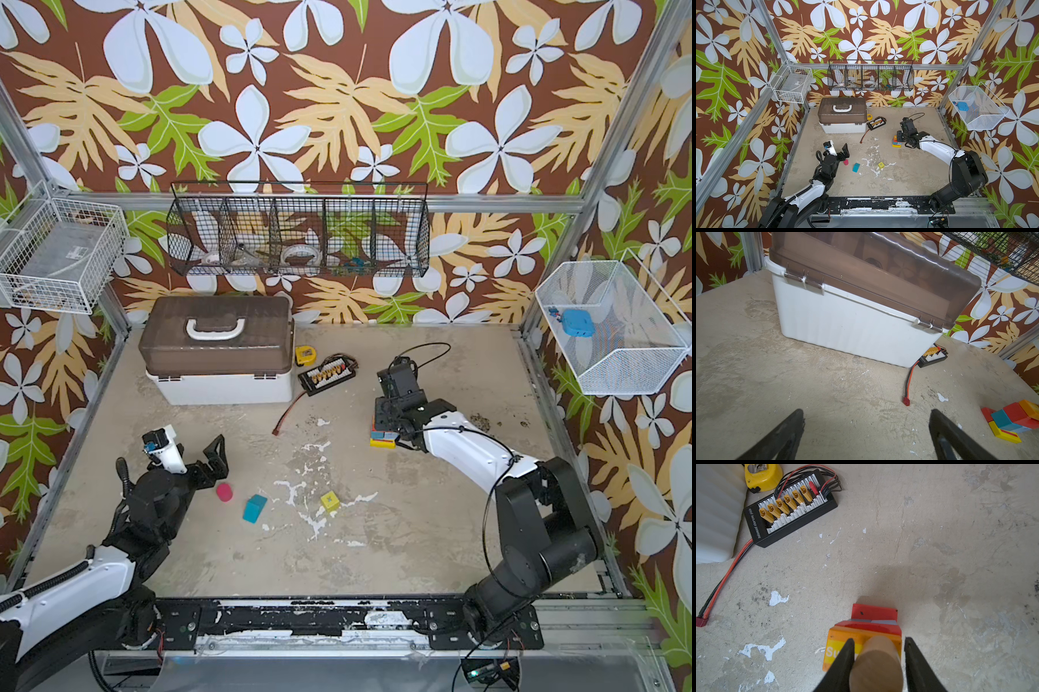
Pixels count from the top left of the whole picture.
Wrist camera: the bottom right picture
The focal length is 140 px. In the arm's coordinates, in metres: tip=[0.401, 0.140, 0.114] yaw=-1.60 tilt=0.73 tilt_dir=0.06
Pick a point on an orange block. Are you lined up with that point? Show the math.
Orange block: at (838, 635)
Where the gripper would land if lowered vertically: (883, 626)
Error right in the picture ≈ -0.031 m
Error up in the picture ≈ 0.004 m
Picture right, in the arm's axes = (cos(yaw), sin(yaw)) = (cos(-1.60), sin(-1.60)) = (-0.029, -1.000)
Picture up, in the arm's axes = (-sin(yaw), cos(yaw)) = (1.000, -0.029)
Move = error right × picture right + error up × picture up = -0.031 × (-0.029, -1.000) + 0.004 × (1.000, -0.029) = (0.005, 0.031) m
Target = tip + move = (0.401, 0.140) + (0.005, 0.031) = (0.406, 0.171) m
Length of the move = √(0.005² + 0.031²) = 0.031 m
Lined up (within 0.02 m)? 0.031 ≥ 0.02, so no
